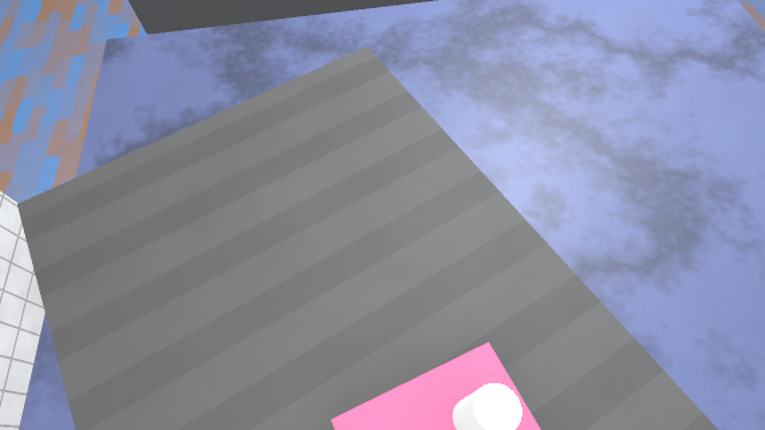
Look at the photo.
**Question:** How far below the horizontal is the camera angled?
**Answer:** 60 deg

